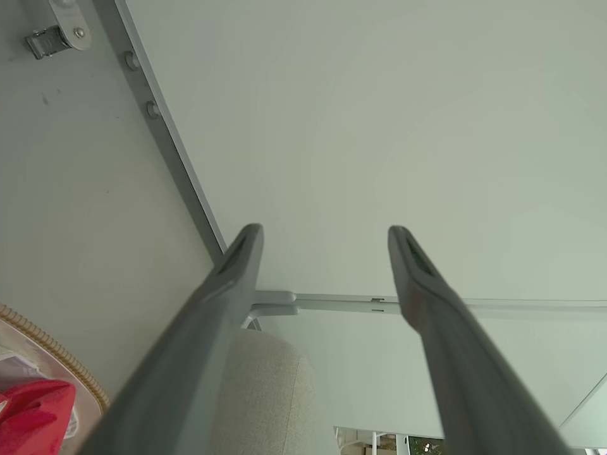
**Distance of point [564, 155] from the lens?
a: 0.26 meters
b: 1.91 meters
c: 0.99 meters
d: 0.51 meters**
d

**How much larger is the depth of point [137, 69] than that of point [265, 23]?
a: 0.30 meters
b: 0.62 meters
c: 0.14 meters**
c

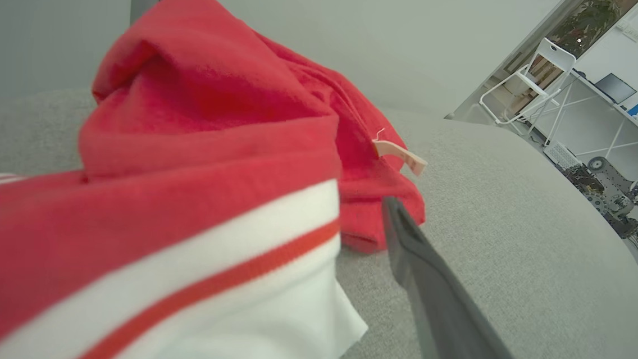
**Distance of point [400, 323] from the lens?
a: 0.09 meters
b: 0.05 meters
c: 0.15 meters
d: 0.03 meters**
c

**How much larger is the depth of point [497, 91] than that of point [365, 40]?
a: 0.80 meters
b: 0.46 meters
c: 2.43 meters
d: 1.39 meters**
c

